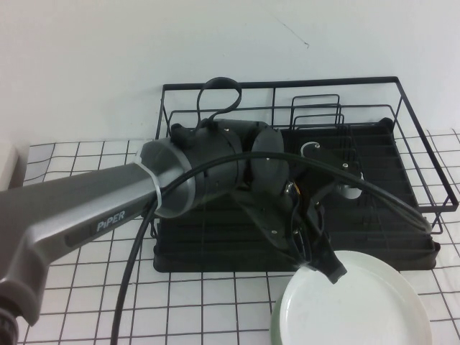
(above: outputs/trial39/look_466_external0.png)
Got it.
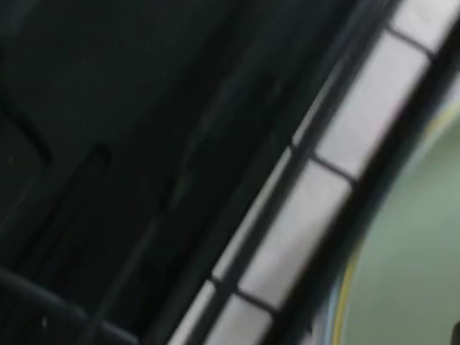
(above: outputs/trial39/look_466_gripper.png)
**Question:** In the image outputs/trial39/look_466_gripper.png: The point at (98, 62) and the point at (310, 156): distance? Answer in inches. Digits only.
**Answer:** 2.8

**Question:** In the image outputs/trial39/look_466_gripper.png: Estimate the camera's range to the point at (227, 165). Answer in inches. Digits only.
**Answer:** 8.4

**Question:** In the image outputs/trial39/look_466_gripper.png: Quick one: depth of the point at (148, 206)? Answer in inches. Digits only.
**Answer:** 8.2

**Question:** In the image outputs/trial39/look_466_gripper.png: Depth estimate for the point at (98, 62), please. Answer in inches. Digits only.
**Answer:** 8.3

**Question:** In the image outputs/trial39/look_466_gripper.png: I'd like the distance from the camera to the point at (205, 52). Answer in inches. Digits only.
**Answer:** 8.5

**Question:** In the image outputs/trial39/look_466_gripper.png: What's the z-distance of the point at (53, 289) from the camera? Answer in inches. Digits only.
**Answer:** 7.9

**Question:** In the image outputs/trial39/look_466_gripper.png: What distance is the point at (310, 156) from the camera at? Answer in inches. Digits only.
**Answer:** 8.6

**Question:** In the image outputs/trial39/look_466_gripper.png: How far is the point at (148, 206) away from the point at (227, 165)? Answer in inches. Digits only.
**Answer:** 1.1

